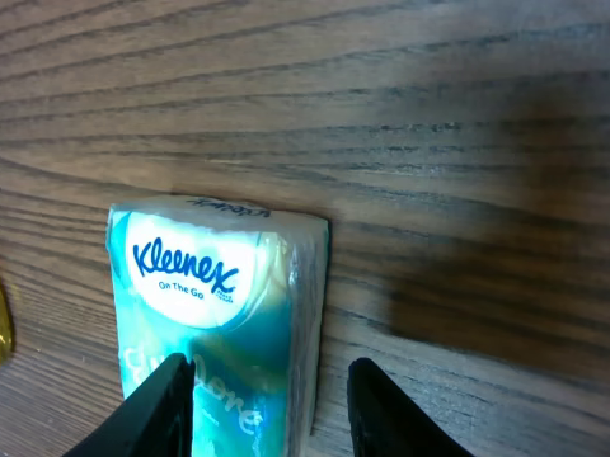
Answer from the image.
the spot at (449, 342) camera range (metres):
0.104
depth of the spot at (594, 69) (metres):
0.080
distance to the spot at (347, 427) minus distance to the spot at (416, 244) (metres):
0.020
the spot at (586, 210) camera distance (metres):
0.087
